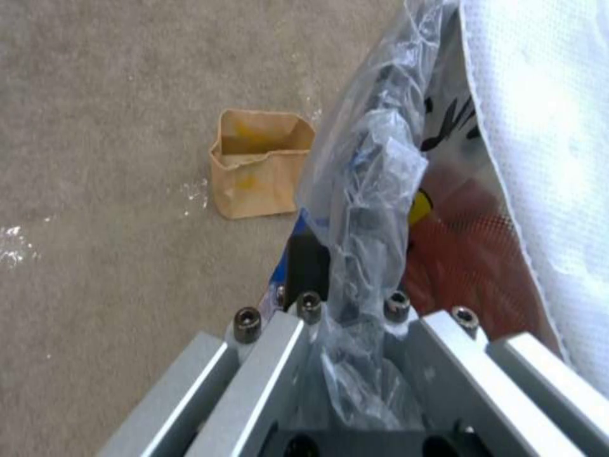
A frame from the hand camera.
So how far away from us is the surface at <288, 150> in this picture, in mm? 492 mm
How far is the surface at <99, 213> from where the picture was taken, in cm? 41.1 cm
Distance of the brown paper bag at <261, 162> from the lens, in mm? 475 mm
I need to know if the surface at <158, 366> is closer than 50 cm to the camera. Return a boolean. true
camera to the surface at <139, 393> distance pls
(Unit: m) 0.362 m
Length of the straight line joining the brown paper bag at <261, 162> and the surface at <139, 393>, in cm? 27.9 cm
